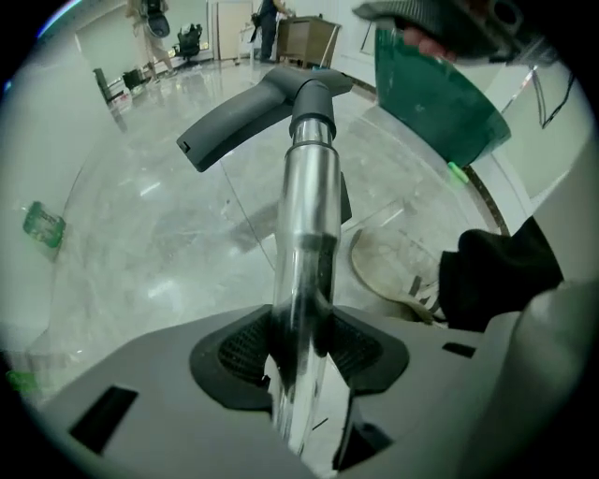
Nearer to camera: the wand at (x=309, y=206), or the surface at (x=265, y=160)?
wand at (x=309, y=206)
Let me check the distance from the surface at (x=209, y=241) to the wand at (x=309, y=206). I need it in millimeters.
201
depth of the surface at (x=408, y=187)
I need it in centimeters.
37.9
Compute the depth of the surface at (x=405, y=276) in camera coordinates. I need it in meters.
0.252
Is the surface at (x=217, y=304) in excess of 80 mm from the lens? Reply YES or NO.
YES.
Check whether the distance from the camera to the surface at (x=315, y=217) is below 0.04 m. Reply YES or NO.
NO.
